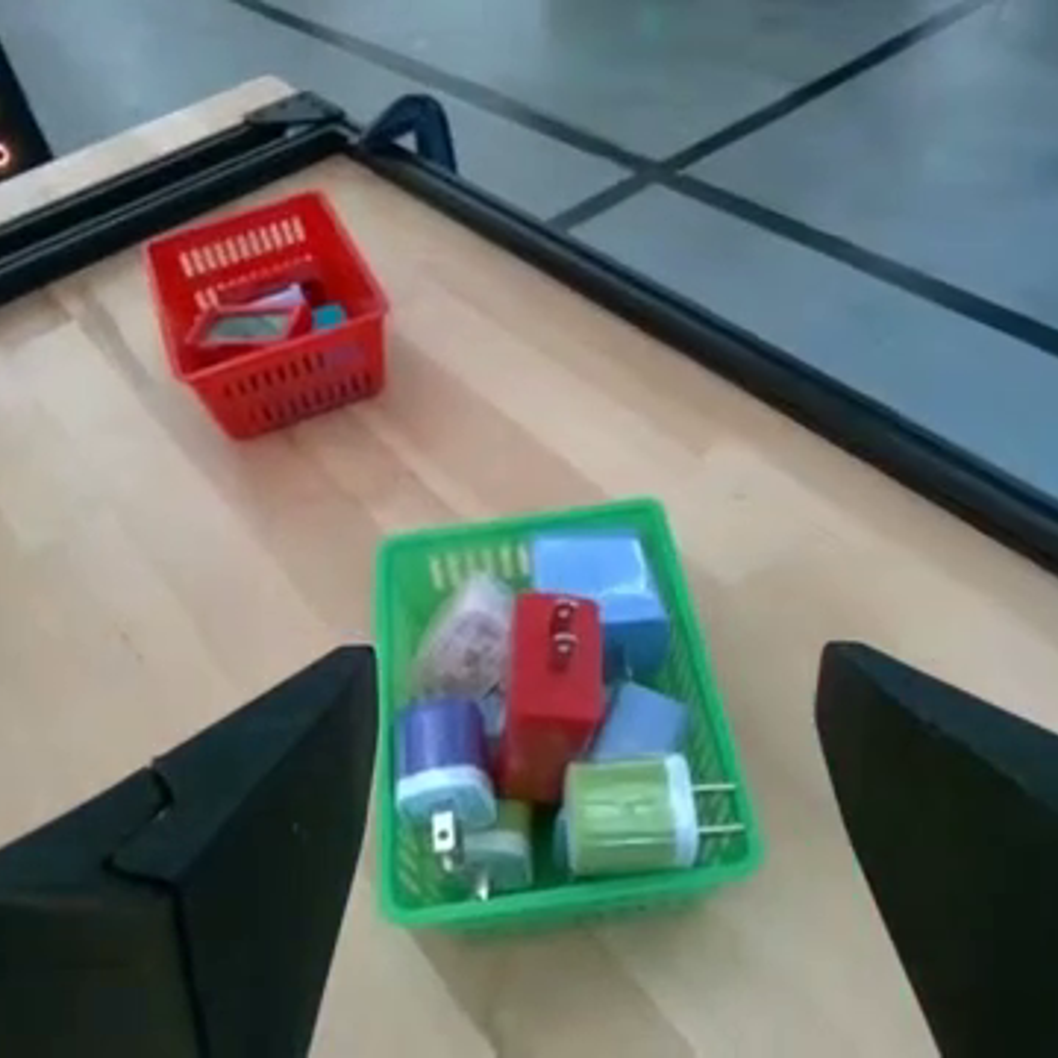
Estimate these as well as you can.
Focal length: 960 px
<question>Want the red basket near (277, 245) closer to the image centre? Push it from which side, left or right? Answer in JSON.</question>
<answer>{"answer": "left"}</answer>
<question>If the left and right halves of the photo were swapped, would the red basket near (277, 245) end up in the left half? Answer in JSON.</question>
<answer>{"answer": "no"}</answer>
